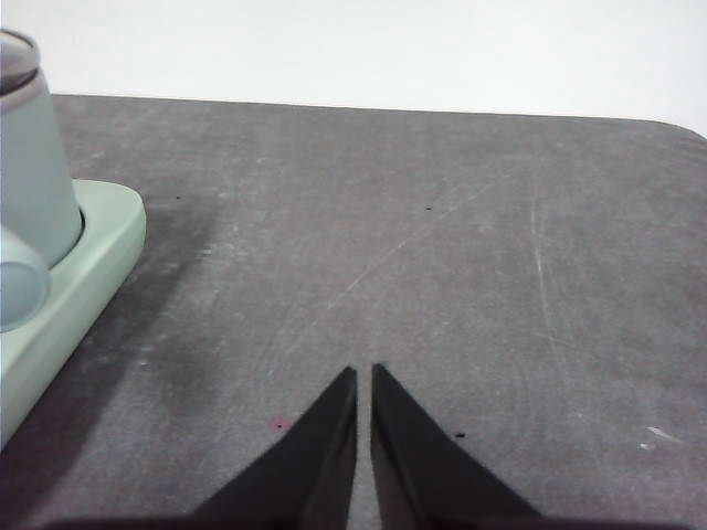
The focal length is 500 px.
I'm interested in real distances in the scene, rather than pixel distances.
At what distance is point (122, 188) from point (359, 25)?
16.42 inches

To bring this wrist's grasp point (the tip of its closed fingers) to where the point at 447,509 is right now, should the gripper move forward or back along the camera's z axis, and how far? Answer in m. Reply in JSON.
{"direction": "back", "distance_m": 0.056}

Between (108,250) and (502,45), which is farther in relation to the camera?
(502,45)

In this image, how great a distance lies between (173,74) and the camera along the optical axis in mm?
665

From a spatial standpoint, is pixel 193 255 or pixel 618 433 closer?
pixel 618 433

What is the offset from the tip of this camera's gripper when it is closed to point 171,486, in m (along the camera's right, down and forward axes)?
(-0.085, 0.068, 0.097)

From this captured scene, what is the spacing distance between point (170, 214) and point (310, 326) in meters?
0.185

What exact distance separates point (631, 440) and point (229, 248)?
0.287m

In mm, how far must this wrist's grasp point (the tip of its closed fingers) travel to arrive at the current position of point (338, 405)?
25

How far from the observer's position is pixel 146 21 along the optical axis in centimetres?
63.1

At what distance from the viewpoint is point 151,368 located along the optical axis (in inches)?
10.89

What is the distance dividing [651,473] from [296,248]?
0.863 feet

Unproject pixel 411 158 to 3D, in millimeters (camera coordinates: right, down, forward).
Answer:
(54, -115, 544)

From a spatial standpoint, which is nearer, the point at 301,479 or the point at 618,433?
the point at 301,479

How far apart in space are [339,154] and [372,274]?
0.229 m

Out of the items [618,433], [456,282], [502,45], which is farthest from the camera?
[502,45]

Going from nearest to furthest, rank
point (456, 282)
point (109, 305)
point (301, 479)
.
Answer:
1. point (301, 479)
2. point (109, 305)
3. point (456, 282)

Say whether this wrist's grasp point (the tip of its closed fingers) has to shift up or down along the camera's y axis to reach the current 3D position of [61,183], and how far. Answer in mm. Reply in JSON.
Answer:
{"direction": "up", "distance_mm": 71}

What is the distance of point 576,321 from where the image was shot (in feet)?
1.070

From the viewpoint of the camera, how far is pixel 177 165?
502 millimetres

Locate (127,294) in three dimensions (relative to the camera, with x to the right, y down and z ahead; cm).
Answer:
(-15.4, 2.0, 32.8)

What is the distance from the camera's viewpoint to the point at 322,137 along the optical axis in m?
0.587

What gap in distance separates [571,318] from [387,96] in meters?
0.448

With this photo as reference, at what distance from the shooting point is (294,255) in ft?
1.236

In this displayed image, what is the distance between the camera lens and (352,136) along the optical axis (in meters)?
0.592

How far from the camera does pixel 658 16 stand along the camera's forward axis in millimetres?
615

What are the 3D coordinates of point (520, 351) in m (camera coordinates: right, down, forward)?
(0.095, 0.053, 0.301)
